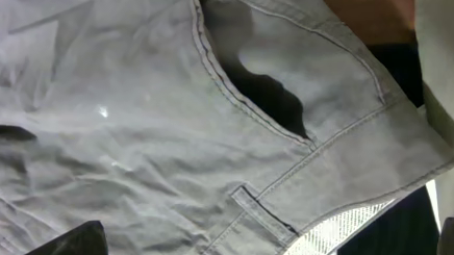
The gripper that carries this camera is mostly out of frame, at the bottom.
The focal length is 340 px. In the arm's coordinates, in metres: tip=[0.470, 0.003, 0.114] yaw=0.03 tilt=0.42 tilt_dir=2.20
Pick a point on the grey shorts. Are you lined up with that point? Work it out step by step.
Grey shorts: at (218, 120)
Going straight down, the gripper lands at: (312, 174)
Error right in the picture ≈ -0.046 m
Error up in the picture ≈ 0.029 m
Picture right, in the arm's axes = (cos(yaw), sin(yaw)) = (cos(0.03), sin(0.03)) = (1.000, 0.030)
Picture up, in the arm's axes = (-sin(yaw), cos(yaw)) = (-0.030, 1.000)
Move = error right × picture right + error up × picture up = -0.046 × (1.000, 0.030) + 0.029 × (-0.030, 1.000) = (-0.047, 0.028) m
Goal = tip + move = (0.470, 0.003) + (-0.047, 0.028) = (0.423, 0.031) m
Distance to move = √((-0.047)² + 0.028²) = 0.055 m
Lined up (within 0.02 m)? 0.055 ≥ 0.02, so no
